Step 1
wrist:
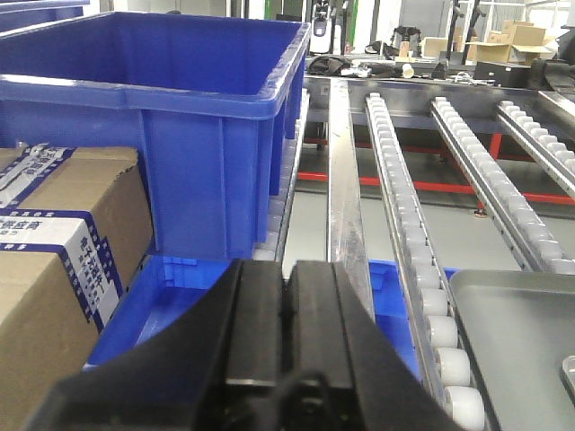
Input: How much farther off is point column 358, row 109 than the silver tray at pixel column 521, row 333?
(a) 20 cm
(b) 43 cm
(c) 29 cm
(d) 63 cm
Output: d
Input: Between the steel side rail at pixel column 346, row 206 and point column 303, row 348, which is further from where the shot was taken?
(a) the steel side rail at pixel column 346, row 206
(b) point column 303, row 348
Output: a
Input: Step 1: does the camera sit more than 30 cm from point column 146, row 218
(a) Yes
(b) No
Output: a
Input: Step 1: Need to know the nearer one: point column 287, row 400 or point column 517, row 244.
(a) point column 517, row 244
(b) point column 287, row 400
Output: b
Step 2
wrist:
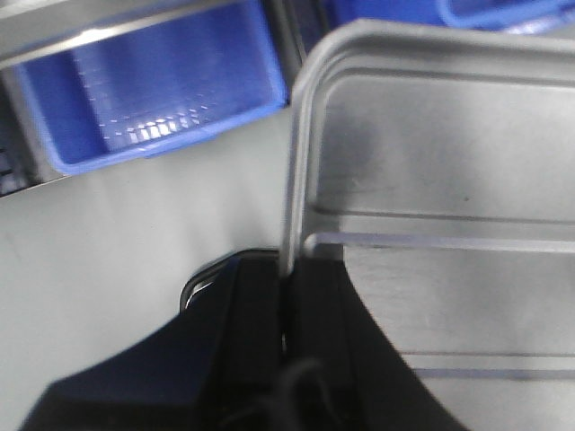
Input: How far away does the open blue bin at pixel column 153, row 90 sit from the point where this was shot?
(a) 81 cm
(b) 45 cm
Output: a
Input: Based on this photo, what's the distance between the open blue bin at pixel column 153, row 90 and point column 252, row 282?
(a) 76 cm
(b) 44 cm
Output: a
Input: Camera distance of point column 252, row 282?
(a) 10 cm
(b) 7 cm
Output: a
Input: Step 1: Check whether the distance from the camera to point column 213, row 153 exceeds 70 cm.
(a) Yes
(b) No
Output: b
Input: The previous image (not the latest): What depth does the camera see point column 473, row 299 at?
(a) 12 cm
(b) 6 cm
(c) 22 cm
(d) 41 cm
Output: d
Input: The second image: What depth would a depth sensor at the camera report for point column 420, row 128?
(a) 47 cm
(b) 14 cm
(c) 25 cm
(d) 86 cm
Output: b
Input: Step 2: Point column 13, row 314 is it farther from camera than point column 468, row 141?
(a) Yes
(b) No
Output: a
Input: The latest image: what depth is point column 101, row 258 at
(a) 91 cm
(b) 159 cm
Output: a
